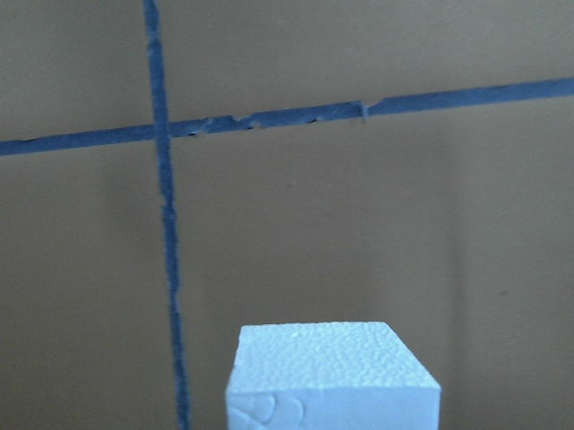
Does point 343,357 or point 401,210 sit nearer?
point 343,357

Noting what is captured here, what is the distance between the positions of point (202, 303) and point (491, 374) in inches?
6.88

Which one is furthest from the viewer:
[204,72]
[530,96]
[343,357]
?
[204,72]

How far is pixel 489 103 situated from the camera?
0.772 ft

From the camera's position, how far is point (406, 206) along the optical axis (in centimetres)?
24.2

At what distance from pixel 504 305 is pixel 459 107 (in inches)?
4.53

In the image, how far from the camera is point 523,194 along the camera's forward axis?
233 mm

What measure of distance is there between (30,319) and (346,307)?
0.694ft

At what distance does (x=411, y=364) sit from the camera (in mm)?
108

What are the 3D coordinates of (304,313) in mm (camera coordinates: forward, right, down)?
(251, 10, 60)

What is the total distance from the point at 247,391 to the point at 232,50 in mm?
217

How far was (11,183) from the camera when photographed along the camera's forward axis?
0.28m

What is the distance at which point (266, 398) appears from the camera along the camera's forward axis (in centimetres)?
9.6

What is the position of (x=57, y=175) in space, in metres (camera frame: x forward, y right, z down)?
(0.275, -0.153, -0.026)

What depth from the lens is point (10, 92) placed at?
28.0 cm

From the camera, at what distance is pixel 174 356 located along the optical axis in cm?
26.2

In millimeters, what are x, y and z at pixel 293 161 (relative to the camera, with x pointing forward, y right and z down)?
(252, 3, -32)

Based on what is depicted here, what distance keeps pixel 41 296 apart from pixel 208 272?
0.12 m

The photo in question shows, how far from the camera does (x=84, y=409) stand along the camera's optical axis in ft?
0.89

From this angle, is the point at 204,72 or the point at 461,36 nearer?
the point at 461,36

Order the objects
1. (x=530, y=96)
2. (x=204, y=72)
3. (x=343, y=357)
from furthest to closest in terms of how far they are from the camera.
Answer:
(x=204, y=72)
(x=530, y=96)
(x=343, y=357)

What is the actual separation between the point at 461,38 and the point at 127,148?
0.21m
